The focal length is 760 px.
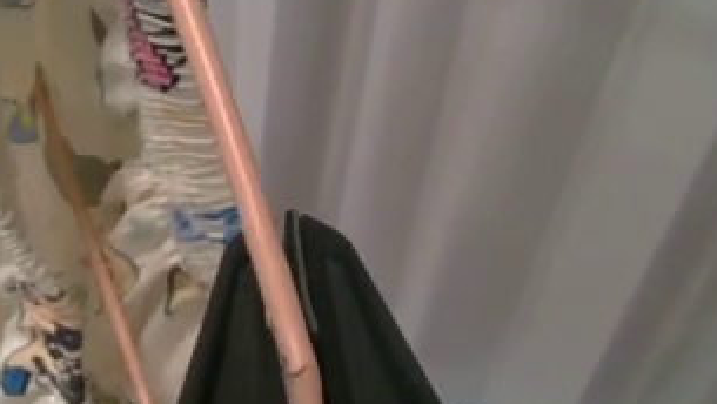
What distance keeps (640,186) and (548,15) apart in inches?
9.98

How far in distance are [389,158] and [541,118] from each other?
0.257 metres

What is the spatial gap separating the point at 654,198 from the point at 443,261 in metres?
0.337

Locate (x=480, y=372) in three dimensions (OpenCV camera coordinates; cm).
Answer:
(20.8, 29.8, 136.6)

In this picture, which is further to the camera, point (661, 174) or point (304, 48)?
point (304, 48)

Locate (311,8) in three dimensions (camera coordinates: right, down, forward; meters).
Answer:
(-0.076, -0.296, 1.193)

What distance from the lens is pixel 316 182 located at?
1.374 metres

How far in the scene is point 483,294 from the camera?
1.281m

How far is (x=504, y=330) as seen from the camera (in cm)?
130.5

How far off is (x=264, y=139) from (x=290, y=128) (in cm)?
5.1

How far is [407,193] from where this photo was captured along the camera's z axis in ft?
4.181

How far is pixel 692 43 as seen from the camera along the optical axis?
37.88 inches

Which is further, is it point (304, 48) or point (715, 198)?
point (304, 48)

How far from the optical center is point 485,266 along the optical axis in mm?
1253

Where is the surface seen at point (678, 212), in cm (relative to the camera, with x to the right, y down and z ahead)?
(40.3, 1.6, 106.1)

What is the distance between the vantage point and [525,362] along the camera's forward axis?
1.306 metres

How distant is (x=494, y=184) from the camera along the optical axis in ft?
3.862

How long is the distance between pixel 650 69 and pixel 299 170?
59.4 cm

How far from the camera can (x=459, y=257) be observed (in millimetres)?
1259

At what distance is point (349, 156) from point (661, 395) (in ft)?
1.962
